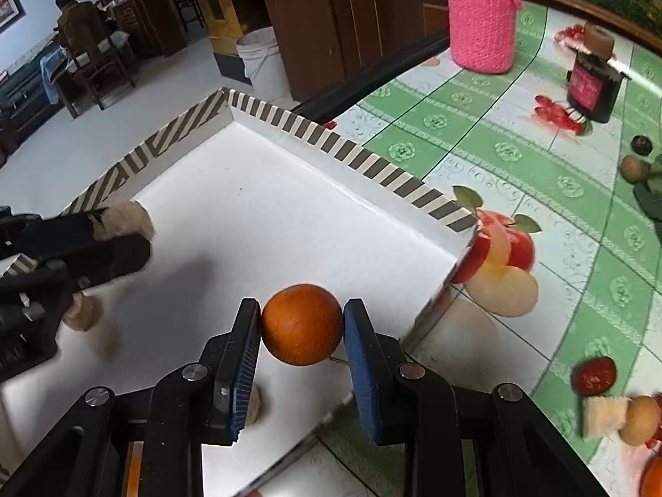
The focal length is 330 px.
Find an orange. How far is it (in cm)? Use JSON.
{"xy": [300, 320], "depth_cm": 10.5}
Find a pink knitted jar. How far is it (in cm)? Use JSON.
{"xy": [481, 12], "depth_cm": 23.3}
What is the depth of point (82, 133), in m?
2.348
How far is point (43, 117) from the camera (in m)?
3.010
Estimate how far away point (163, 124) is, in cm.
197.6
